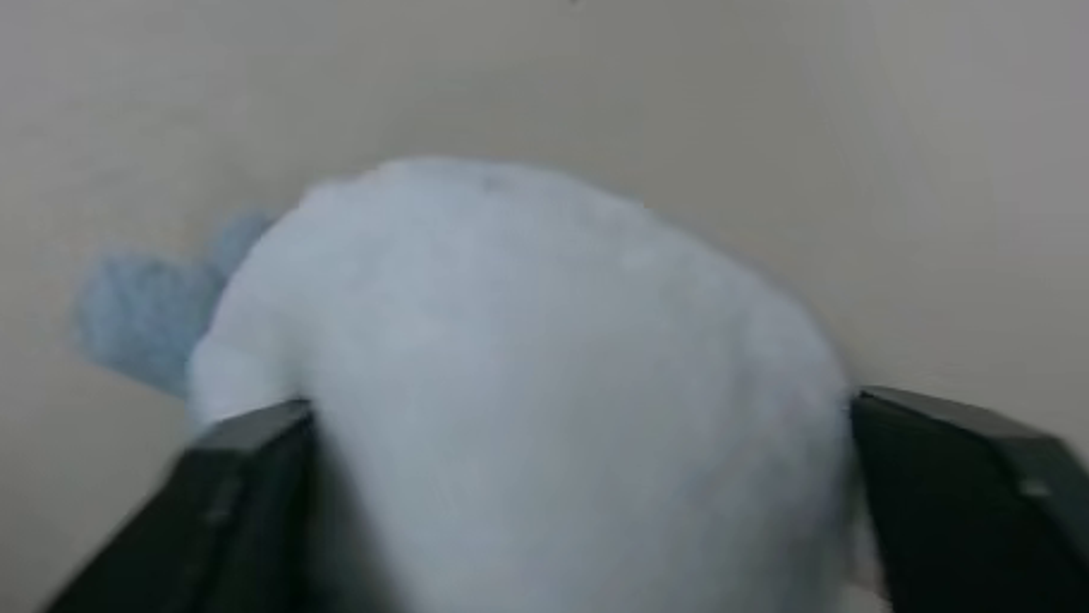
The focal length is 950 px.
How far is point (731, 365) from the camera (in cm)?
9.0
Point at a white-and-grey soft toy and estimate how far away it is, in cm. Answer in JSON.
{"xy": [578, 563], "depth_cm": 8.2}
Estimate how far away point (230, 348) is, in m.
0.096
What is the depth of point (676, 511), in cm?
8.4
